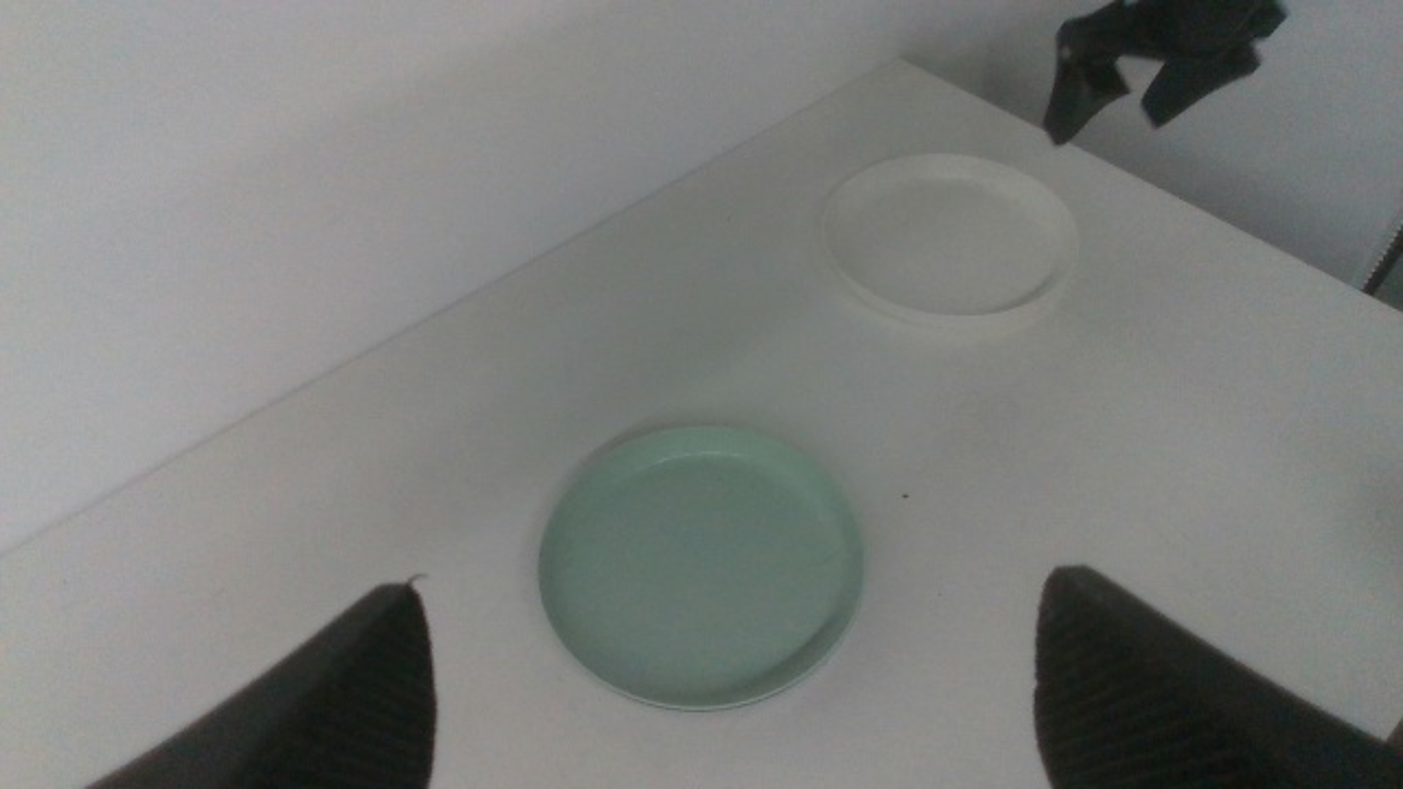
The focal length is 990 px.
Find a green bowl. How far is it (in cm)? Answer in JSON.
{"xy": [704, 544], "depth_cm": 58.9}
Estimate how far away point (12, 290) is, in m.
0.523
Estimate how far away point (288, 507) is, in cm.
62.8
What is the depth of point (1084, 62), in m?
0.551
